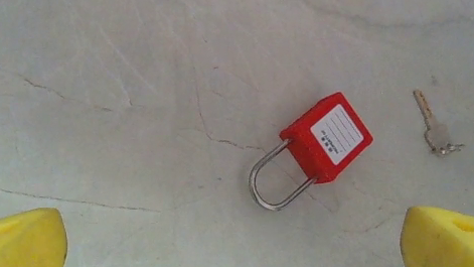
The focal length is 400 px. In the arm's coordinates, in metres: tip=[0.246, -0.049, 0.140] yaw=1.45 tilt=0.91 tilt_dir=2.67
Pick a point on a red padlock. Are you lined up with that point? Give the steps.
Red padlock: at (326, 139)
Spot straight below the gripper: (132, 234)
Gap right in the image ≈ 0.105 m
Gap up in the image ≈ 0.052 m
Image right, in the arm's axes = (cos(yaw), sin(yaw)) = (cos(1.45), sin(1.45)) = (0.121, 0.993)
Image up, in the arm's axes = (-sin(yaw), cos(yaw)) = (-0.993, 0.121)
Move = gap right × image right + gap up × image up = 0.105 × (0.121, 0.993) + 0.052 × (-0.993, 0.121) = (-0.039, 0.111) m
Goal = tip + move = (0.246, -0.049) + (-0.039, 0.111) = (0.207, 0.062) m
Distance to move = √((-0.039)² + 0.111²) = 0.118 m
Lined up (within 0.02 m)? 0.118 ≥ 0.02, so no
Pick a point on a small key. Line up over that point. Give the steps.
Small key: at (438, 136)
Spot straight below the gripper: (132, 234)
Gap right in the image ≈ 0.223 m
Gap up in the image ≈ 0.068 m
Image right, in the arm's axes = (cos(yaw), sin(yaw)) = (cos(1.45), sin(1.45)) = (0.121, 0.993)
Image up, in the arm's axes = (-sin(yaw), cos(yaw)) = (-0.993, 0.121)
Move = gap right × image right + gap up × image up = 0.223 × (0.121, 0.993) + 0.068 × (-0.993, 0.121) = (-0.041, 0.230) m
Goal = tip + move = (0.246, -0.049) + (-0.041, 0.230) = (0.205, 0.181) m
Distance to move = √((-0.041)² + 0.230²) = 0.234 m
Lined up before the move (within 0.02 m)? 0.234 ≥ 0.02, so no
